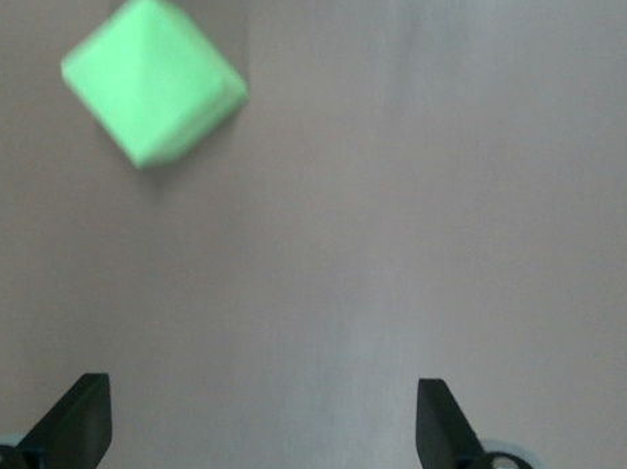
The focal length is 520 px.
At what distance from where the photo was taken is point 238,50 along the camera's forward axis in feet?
0.986

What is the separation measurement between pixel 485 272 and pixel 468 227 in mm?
29

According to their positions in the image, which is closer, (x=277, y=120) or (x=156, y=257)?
(x=277, y=120)

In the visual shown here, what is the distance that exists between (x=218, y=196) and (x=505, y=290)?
0.182 metres

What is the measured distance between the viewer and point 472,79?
29.3 cm

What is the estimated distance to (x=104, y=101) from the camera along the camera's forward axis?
252 mm

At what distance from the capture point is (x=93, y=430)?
14.0cm

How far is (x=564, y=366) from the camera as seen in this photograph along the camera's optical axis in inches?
12.71

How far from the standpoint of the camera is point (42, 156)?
1.060 feet

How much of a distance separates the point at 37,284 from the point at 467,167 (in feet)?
0.934

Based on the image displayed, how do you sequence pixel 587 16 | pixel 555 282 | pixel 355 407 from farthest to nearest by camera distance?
pixel 355 407
pixel 555 282
pixel 587 16

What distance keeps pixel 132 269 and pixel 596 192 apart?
284mm

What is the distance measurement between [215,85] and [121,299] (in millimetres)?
165

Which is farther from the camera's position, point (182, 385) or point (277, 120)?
point (182, 385)

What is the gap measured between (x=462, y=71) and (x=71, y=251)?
10.46 inches

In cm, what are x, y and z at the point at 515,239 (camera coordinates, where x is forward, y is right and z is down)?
(31.0, 11.9, 0.3)

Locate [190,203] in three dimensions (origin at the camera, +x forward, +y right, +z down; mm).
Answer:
(321, -77, -19)

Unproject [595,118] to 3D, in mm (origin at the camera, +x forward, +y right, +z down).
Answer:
(292, 158, -65)

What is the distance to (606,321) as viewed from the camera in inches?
12.41

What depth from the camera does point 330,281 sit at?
324 mm

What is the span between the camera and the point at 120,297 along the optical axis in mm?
338

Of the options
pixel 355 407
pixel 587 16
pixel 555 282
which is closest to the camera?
pixel 587 16

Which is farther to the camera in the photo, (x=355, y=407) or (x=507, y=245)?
(x=355, y=407)
